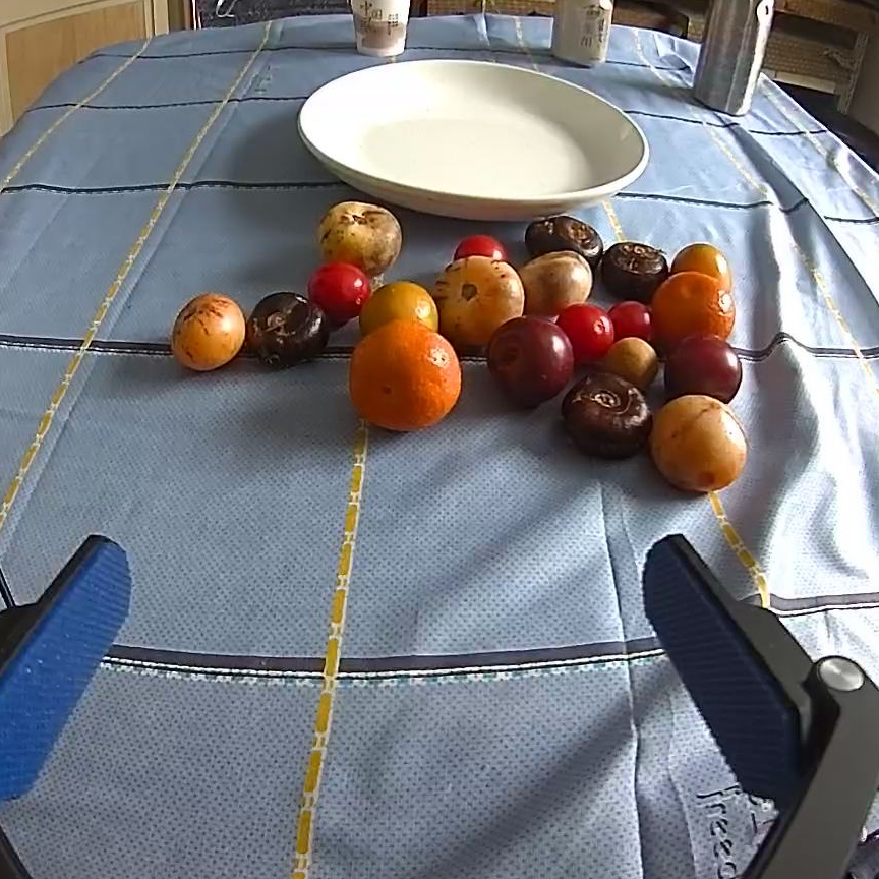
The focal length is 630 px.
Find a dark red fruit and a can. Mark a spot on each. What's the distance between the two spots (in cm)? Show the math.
Dark red fruit: pixel (532, 356), depth ≈ 26.9 cm
Can: pixel (583, 12), depth ≈ 58.1 cm
Offset across the image ≈ 41.4 cm
Depth offset = 58.1 - 26.9 = 31.2 cm
Total distance = √(offset across the image² + depth offset²) = √(41.4² + 31.2²) = 51.8 cm
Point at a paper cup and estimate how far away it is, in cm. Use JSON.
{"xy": [379, 3], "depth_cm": 58.4}
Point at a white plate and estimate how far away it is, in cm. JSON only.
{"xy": [481, 140], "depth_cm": 46.4}
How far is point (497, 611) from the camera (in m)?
0.206
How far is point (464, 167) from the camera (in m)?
0.428
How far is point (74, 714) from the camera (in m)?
0.174
